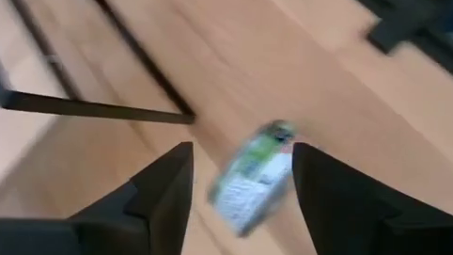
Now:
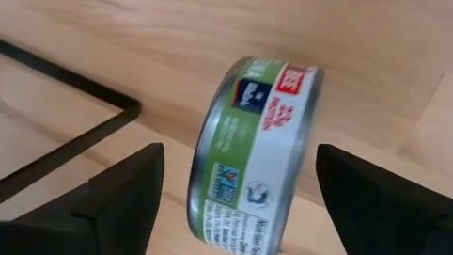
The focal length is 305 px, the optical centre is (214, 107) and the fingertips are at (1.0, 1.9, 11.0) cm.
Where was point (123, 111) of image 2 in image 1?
[181, 114]
